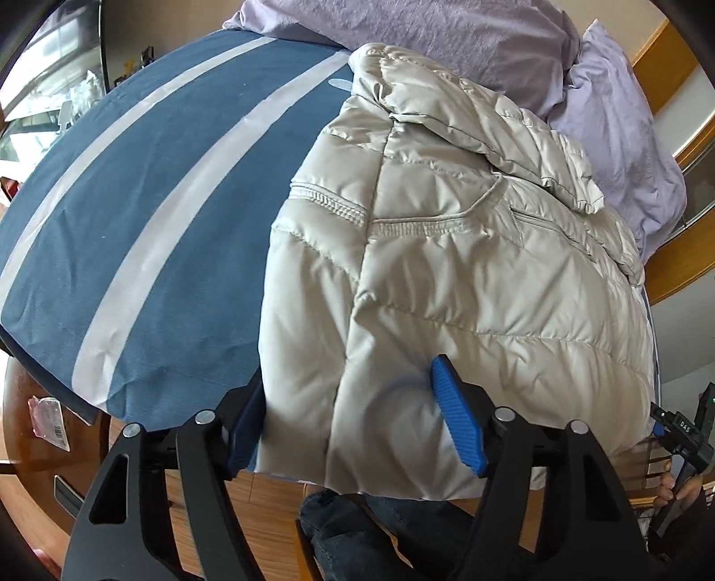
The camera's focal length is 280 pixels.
1. How much distance separates the camera from pixel column 464, row 194? A rough figure will do.
155 mm
2. Distance of the beige puffer jacket located at column 469, row 267 from the lens? A rough figure will do.
136 mm
3. What's the z-distance of pixel column 281, row 323 from the camera? A rough figure will do.
103 mm
4. Pixel column 138, row 404: more than 70 mm from the lens or not?
yes
5. depth of pixel column 191, row 268
A rough figure will do.
131 mm
6. How much more remote from the camera is pixel column 567, row 223 than pixel column 426, row 485? A rough figure will do.
93 mm
7. What's the distance from my viewpoint to pixel column 569, row 404? A rough figure will do.
111 mm
